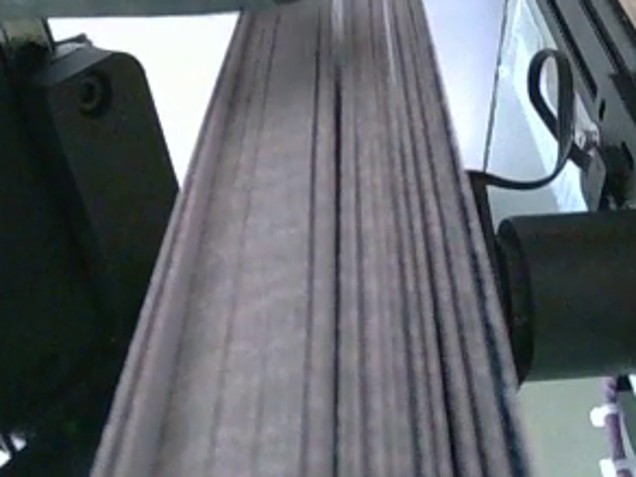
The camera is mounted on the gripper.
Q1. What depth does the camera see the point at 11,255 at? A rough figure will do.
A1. The picture puts the point at 11,255 at a depth of 0.14 metres.

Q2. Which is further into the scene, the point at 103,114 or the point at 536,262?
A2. Checking the point at 103,114 against the point at 536,262, the farther from the camera turns out to be the point at 536,262.

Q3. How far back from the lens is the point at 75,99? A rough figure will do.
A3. The z-distance from the camera to the point at 75,99 is 0.13 metres.

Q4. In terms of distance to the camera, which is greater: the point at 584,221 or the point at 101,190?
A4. Between the point at 584,221 and the point at 101,190, the object deeper in the scene is the point at 584,221.

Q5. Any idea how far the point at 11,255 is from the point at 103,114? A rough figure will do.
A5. Straight-line distance, the point at 11,255 to the point at 103,114: 0.03 metres.

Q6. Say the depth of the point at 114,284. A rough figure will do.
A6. As far as I can tell, the point at 114,284 is 0.15 metres from the camera.

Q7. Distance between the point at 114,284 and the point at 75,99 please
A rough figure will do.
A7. The point at 75,99 lies at a distance from the point at 114,284 of about 0.03 metres.

